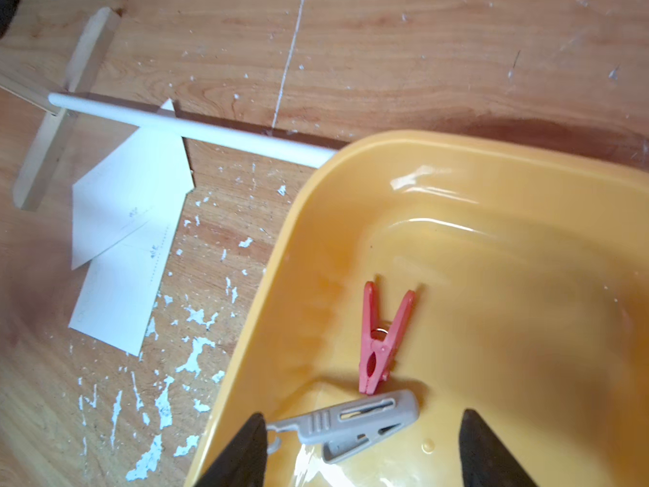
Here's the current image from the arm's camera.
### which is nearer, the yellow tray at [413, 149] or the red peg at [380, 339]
the yellow tray

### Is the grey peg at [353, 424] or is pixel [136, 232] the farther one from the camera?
pixel [136, 232]

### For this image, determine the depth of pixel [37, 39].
49.3 centimetres

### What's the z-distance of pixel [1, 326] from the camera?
36.8 centimetres

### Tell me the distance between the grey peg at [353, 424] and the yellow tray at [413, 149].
12.0 centimetres

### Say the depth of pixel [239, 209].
25.7 centimetres

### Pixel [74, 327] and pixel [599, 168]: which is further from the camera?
pixel [74, 327]

